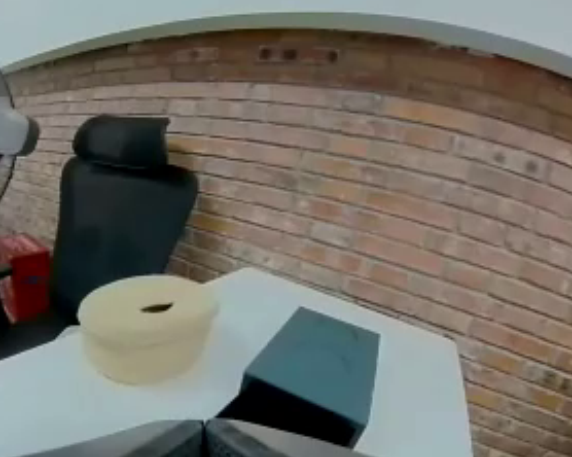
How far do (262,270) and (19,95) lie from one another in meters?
1.66

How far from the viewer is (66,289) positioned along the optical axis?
34.15 inches

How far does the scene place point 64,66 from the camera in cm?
114.0

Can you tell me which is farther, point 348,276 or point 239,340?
point 348,276

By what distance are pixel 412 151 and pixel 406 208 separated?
0.475 ft

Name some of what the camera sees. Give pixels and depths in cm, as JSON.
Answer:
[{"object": "teal lid", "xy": [315, 361], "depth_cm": 40.3}]

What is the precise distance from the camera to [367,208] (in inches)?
33.39

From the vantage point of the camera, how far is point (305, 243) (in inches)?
35.57

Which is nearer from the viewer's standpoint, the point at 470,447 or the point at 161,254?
the point at 470,447

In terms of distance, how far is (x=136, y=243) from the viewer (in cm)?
86.9

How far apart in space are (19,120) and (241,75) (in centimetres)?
88.4

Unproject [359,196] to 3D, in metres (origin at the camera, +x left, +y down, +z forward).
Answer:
(-0.194, -0.085, 0.852)

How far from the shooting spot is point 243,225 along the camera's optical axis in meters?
0.95

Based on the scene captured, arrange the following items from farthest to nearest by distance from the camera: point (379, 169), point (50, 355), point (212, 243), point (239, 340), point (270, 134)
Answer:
point (212, 243)
point (270, 134)
point (379, 169)
point (239, 340)
point (50, 355)

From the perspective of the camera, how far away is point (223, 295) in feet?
2.33

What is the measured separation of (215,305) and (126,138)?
2.215 ft

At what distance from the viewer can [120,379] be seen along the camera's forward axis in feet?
1.10

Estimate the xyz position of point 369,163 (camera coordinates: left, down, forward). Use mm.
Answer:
(-219, -169, 837)
